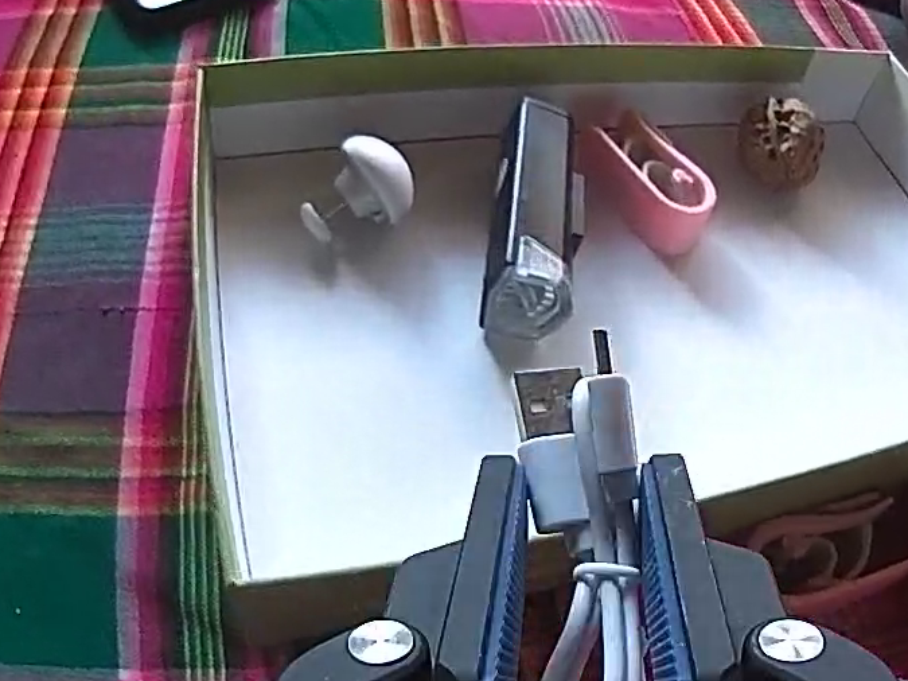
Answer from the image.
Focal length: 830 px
Would turning the camera to the right make the box located at column 883, row 318 drift toward the edge of the frame?
no
Is the horizontal gap from the box located at column 883, row 318 to the right edge bigger than half the image width?
no
